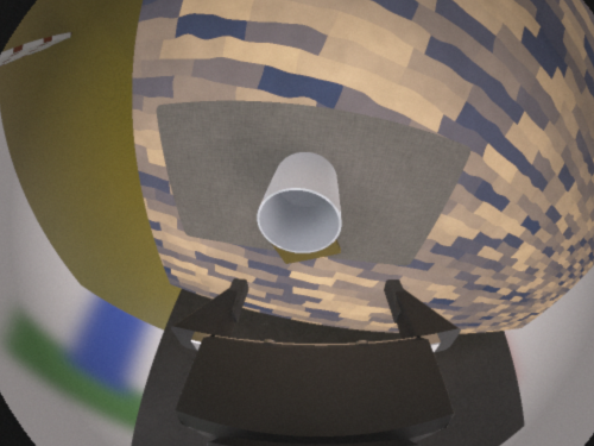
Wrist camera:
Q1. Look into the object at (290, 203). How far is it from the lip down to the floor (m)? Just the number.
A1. 0.076

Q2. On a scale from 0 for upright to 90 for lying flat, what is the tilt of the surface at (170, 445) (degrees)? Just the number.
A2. 0

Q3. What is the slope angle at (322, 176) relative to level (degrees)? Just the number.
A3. 89

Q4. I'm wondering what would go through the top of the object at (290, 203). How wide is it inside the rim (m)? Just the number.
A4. 0.075

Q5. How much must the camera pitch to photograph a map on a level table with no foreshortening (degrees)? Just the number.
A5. 41

